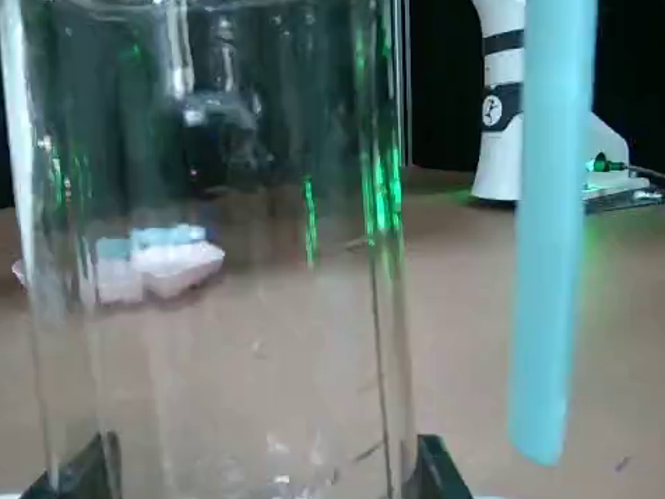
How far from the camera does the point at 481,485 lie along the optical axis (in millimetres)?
184

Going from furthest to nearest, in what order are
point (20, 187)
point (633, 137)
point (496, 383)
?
point (633, 137), point (496, 383), point (20, 187)

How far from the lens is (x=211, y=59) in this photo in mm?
93

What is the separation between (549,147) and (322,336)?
0.195 ft

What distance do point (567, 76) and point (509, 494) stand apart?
0.439 feet

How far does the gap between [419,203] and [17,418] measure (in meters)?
0.634

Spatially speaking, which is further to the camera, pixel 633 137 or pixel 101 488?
pixel 633 137

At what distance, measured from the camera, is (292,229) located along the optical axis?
10.3cm

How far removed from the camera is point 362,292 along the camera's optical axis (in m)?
0.108

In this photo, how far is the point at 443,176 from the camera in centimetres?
110.9

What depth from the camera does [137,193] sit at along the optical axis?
94mm

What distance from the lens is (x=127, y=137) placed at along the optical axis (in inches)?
3.62

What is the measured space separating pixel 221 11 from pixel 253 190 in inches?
1.22

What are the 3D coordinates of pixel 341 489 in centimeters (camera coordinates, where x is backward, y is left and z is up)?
(-10.8, -0.2, -4.8)

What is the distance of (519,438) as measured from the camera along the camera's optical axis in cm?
11.6

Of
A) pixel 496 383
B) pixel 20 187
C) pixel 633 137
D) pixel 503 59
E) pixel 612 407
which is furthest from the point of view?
pixel 633 137

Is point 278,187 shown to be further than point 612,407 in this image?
No

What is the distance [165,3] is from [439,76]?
3.966 ft

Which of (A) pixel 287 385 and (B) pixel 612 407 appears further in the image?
(B) pixel 612 407

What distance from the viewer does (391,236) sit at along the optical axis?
0.113m

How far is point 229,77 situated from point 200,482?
7.5 cm

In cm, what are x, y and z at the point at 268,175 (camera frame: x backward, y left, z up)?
(-9.9, 1.2, 1.4)

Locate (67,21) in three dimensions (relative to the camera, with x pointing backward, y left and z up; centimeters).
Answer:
(-8.8, 4.4, 3.8)
